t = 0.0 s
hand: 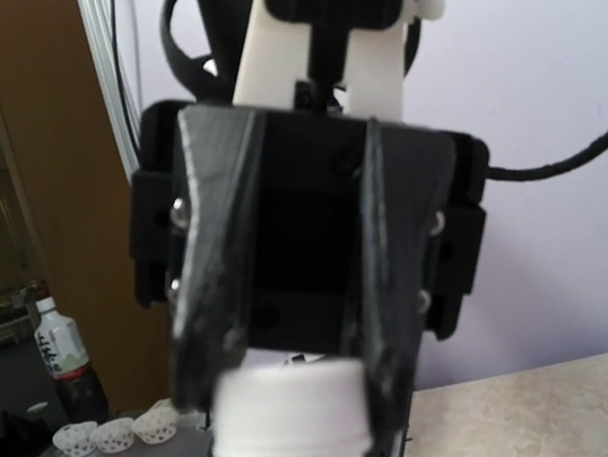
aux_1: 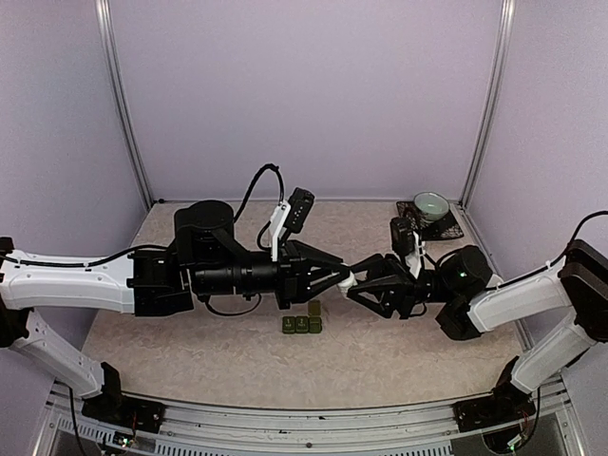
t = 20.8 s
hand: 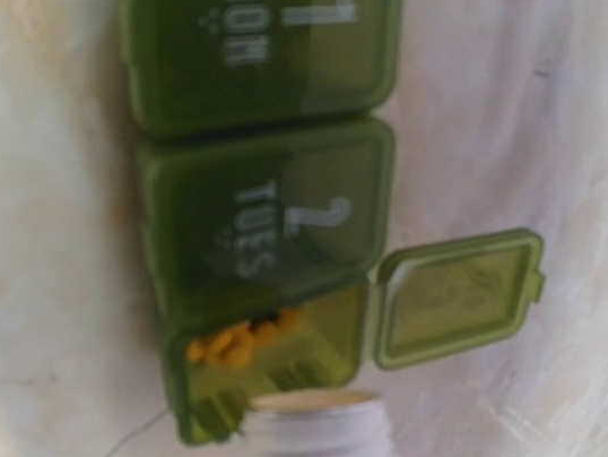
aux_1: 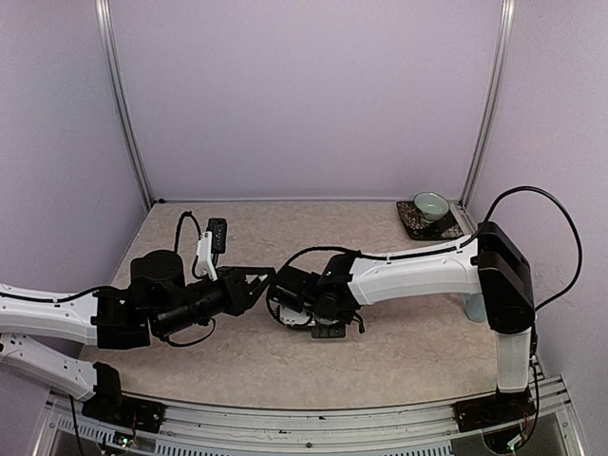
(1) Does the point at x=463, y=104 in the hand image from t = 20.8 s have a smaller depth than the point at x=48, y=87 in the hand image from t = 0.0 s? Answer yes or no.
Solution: yes
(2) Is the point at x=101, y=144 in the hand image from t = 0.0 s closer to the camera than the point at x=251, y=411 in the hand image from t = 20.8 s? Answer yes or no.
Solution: no
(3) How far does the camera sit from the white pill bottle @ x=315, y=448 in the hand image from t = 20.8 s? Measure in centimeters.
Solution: 8
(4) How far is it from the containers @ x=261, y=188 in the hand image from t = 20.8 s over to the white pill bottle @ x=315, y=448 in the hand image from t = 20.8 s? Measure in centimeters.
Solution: 4
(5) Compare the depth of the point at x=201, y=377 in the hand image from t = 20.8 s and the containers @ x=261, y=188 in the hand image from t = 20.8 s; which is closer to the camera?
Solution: containers @ x=261, y=188 in the hand image from t = 20.8 s
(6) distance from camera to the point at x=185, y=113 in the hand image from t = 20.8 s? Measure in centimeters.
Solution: 7
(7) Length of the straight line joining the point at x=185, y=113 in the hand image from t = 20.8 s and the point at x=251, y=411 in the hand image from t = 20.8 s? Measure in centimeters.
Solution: 4
